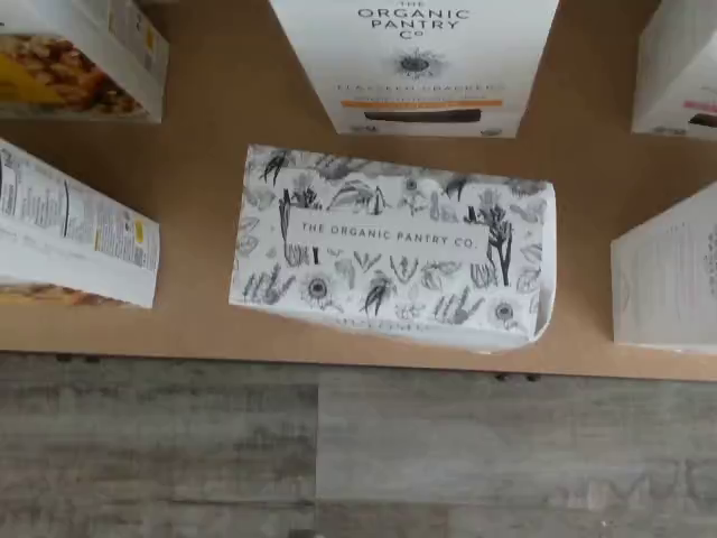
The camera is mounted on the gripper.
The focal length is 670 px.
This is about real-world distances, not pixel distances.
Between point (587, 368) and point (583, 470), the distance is ten centimetres.
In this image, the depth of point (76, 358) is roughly fifty-three centimetres.
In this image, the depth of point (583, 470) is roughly forty-eight centimetres.
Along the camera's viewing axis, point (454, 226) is twenty-five centimetres out.
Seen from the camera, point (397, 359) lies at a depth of forty-four centimetres.
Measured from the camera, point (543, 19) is twenty-nine centimetres away.
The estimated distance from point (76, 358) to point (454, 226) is thirty-nine centimetres.
